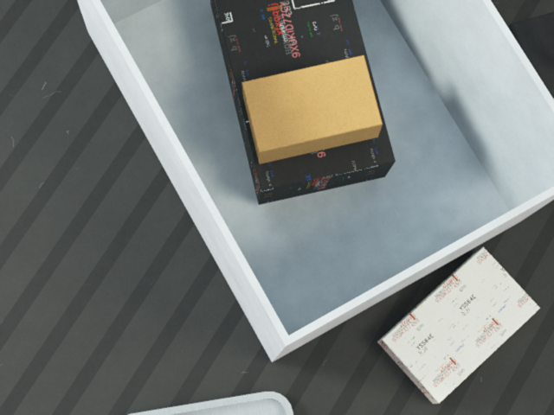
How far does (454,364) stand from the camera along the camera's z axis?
98.4cm

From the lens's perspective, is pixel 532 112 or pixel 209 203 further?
pixel 532 112

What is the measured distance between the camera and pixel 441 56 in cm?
100.9

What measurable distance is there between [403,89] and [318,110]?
0.547 ft

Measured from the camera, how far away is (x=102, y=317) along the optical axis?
100.6 cm

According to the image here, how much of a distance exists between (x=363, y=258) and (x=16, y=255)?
352 millimetres

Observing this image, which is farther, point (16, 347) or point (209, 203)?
point (16, 347)

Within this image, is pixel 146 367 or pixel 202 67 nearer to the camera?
pixel 146 367

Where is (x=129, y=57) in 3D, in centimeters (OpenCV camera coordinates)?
(-12.3, -12.5, 83.4)

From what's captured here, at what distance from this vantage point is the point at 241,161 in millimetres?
1044

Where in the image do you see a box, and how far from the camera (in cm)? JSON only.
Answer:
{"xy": [458, 325], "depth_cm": 99.2}

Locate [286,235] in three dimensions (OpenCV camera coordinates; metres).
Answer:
(0.010, 0.029, 1.030)

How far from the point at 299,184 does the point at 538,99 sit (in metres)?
0.249

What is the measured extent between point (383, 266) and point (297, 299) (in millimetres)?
96

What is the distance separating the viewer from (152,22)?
3.513 ft

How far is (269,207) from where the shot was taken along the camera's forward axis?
1036 millimetres

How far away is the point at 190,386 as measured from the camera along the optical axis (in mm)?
996

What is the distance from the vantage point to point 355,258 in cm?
102.9
